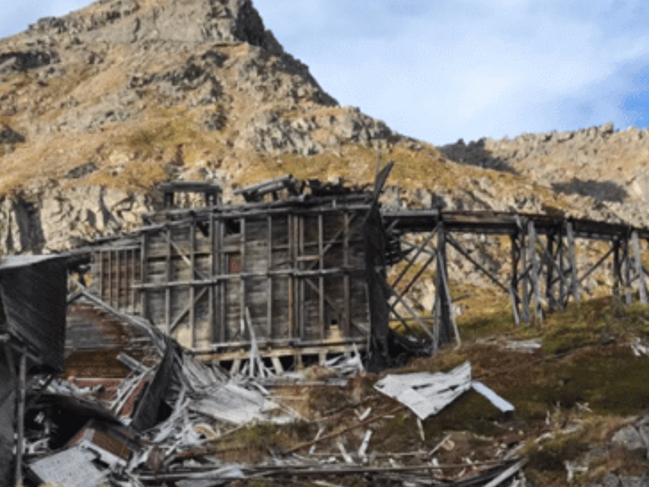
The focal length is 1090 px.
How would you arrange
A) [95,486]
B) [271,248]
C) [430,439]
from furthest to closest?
[271,248]
[430,439]
[95,486]

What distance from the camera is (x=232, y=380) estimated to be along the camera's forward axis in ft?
161

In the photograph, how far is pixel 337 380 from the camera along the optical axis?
48281 mm

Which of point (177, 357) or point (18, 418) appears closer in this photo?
point (18, 418)

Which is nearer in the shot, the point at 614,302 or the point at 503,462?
the point at 503,462

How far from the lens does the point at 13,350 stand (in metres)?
32.8

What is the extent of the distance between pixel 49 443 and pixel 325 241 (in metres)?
22.3

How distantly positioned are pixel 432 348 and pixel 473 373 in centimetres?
1325

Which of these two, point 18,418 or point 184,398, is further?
point 184,398

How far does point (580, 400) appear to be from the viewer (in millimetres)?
41151

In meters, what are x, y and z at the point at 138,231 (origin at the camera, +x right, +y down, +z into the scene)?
(-10.26, -0.66, 59.43)

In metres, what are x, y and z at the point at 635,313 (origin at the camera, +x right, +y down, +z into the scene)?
(14.15, 3.34, 51.74)

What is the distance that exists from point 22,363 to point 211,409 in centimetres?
1147

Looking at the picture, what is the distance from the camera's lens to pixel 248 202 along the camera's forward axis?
5708cm

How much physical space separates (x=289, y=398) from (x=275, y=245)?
38.5 ft

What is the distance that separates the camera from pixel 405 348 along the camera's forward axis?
192ft

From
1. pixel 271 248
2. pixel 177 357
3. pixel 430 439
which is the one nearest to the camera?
pixel 430 439

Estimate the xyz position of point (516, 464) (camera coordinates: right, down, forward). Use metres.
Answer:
(6.16, 7.18, 35.36)

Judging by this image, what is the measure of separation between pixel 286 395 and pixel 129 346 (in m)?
7.16

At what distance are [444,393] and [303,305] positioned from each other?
14110 mm

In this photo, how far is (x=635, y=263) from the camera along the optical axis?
59340 millimetres

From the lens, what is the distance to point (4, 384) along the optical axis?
32.6 m

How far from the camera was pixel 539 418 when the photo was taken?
40.1m
